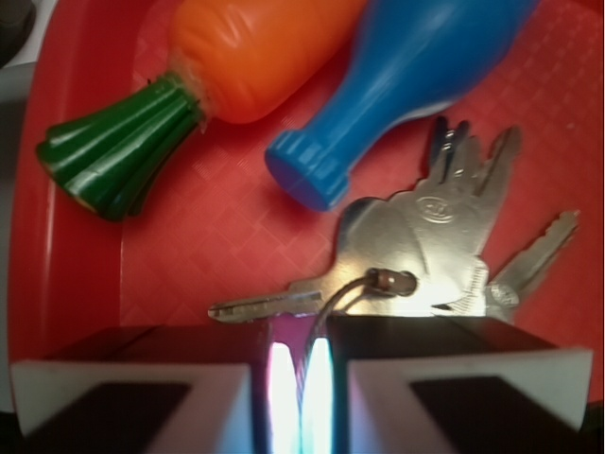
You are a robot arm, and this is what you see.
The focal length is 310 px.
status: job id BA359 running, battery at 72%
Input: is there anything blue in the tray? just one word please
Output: yes
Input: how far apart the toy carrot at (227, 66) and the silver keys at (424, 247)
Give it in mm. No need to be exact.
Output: 59 mm
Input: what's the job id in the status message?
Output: it's BA359
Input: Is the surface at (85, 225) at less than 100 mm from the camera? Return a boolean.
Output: True
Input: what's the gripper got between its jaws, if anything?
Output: it looks like a thin cord or wire loop attached to the keys is between the jaws.
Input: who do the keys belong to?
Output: i can't tell who owns the keys from a photo.
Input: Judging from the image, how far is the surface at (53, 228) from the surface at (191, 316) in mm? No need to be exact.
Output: 36 mm
